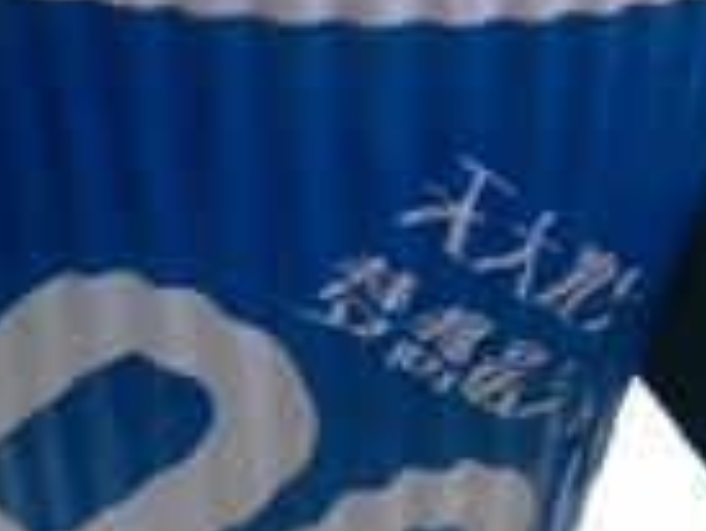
Checking: how far is the paper cup at column 306, row 152 from my camera right now?
A) 2.5 in
B) 7.5 in
C) 4.4 in
D) 1.5 in

A) 2.5 in

What distance separates the spot at pixel column 115, row 440 from the camera?
A) 1.9 in
B) 3.0 in

B) 3.0 in

Please tell me the depth of the spot at pixel column 146, row 250 as seen from the camera.
A) 2.7 in
B) 5.0 in

A) 2.7 in

Am I right that the spot at pixel column 461, row 85 is closer to the camera than the spot at pixel column 672, row 466, or not?
A) No
B) Yes

B) Yes

